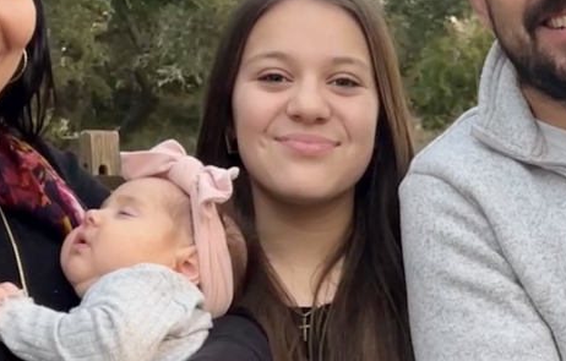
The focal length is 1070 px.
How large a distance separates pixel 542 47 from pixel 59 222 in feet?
3.24

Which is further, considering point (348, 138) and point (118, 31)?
point (118, 31)

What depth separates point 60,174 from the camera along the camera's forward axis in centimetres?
235

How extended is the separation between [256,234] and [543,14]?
0.81 meters

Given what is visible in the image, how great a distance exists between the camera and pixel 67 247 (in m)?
2.08

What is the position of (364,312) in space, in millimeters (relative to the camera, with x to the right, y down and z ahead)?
(174, 282, 2284)

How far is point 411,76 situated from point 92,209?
1485cm

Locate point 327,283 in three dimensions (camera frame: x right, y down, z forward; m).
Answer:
(0.10, 0.23, 2.35)

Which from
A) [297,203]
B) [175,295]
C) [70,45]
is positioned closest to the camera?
[175,295]

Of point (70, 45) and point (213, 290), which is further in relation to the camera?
point (70, 45)

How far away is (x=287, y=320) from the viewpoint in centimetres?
227

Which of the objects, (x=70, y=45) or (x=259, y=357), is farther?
(x=70, y=45)

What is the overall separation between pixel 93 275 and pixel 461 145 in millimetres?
731

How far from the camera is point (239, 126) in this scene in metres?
2.36

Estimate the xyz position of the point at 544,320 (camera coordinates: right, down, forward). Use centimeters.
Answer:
(46, 25, 185)

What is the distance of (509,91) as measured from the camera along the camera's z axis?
6.76 ft

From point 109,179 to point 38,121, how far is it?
109 inches

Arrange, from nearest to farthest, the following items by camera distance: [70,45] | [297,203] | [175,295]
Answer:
[175,295], [297,203], [70,45]

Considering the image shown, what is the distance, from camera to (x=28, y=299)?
1.92 meters

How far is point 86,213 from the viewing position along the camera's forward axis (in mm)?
2179

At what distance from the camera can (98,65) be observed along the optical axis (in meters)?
19.3

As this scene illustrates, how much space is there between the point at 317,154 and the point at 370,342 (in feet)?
1.34

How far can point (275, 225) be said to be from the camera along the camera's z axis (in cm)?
240
